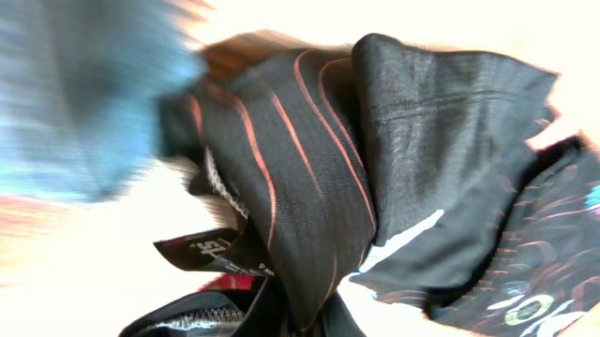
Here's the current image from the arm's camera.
How far away does pixel <271, 15> sit from the point where this was shot? Report lengths in cm. -> I'd estimate 13.7 centimeters.
How far away does pixel <227, 17> sit from the point where this was shot? Report lengths in cm. -> I'd estimate 13.3 centimeters.
How far away does pixel <347, 318> sit from the point where this was shot? Report lengths in cm. -> I'd estimate 6.0 centimeters.
